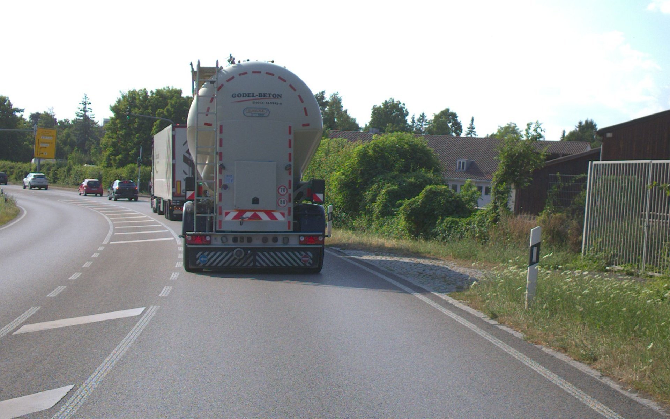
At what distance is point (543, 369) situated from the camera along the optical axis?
10.3 meters

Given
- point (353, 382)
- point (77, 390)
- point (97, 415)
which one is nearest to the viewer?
point (97, 415)

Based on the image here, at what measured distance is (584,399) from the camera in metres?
8.87

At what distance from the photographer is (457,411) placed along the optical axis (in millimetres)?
8307

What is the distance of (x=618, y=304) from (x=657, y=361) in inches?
114

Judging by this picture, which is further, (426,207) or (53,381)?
(426,207)

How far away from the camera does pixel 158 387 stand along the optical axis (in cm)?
915

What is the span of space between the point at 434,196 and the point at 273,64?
1487 centimetres

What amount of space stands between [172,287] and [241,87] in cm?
464

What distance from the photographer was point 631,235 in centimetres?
2672

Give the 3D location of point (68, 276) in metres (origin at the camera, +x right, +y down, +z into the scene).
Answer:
(-4.43, 1.19, 20.07)

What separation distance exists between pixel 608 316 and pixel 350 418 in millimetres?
5362

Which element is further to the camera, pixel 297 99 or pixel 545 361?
pixel 297 99

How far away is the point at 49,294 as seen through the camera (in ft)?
55.5

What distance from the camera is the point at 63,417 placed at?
785 centimetres

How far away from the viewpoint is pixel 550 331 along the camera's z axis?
12.5m

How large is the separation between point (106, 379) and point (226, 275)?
1108 cm

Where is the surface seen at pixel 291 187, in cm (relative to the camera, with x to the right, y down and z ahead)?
(-73, -31, 2095)

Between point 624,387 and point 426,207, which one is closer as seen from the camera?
point 624,387

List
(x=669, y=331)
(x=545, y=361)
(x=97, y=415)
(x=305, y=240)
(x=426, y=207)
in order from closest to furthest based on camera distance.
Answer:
1. (x=97, y=415)
2. (x=545, y=361)
3. (x=669, y=331)
4. (x=305, y=240)
5. (x=426, y=207)

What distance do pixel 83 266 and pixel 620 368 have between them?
1424 cm

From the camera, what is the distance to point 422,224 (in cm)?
3621

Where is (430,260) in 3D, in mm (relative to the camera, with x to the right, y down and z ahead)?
(2174, 1228, 26703)
